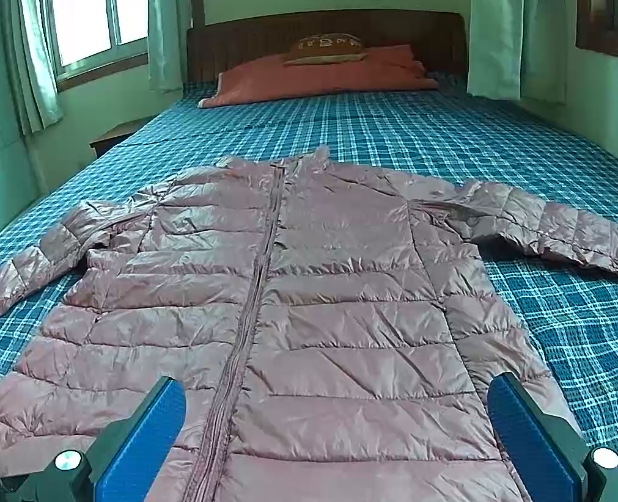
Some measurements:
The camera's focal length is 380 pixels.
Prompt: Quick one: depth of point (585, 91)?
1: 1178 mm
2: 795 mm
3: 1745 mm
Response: 2: 795 mm

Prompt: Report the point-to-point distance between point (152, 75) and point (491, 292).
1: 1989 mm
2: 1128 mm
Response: 1: 1989 mm

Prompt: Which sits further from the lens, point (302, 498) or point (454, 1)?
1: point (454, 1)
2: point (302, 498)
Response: 1: point (454, 1)

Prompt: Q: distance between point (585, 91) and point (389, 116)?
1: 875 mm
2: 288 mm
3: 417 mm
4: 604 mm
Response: 4: 604 mm

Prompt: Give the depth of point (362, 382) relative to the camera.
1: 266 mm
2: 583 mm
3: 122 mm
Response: 1: 266 mm

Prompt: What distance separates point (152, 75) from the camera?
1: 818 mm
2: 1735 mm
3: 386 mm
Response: 2: 1735 mm

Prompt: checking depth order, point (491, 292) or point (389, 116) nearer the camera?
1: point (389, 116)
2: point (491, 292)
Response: 2: point (491, 292)

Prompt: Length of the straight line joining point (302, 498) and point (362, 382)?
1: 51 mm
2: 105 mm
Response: 2: 105 mm

